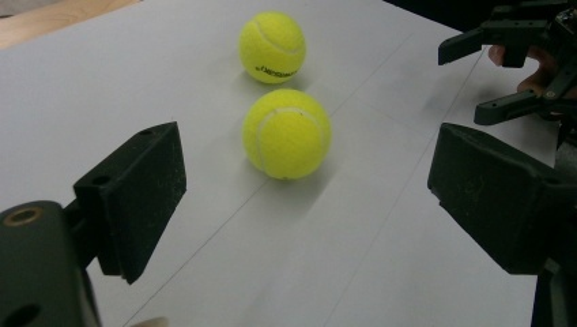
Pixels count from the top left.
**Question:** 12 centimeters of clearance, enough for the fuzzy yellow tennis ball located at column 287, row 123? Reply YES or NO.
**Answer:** YES

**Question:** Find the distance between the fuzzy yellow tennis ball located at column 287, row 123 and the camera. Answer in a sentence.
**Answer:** Measured from the camera, the fuzzy yellow tennis ball located at column 287, row 123 is 19.2 centimeters away.

